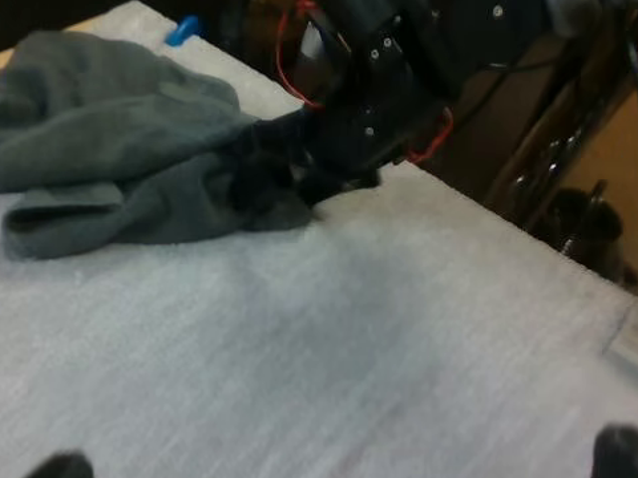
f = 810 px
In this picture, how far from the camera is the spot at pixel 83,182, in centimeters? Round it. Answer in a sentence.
Relative to the camera, the spot at pixel 83,182 sits at a depth of 61 centimeters.
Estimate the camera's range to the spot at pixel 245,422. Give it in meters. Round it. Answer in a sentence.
The spot at pixel 245,422 has a depth from the camera of 0.49 meters.
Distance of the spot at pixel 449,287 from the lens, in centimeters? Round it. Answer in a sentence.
The z-distance from the camera to the spot at pixel 449,287 is 62 centimeters.
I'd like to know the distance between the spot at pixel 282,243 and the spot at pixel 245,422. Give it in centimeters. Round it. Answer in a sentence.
The Euclidean distance from the spot at pixel 282,243 to the spot at pixel 245,422 measures 17 centimeters.
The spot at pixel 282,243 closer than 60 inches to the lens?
Yep.
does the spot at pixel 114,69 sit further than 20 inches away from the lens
Yep.
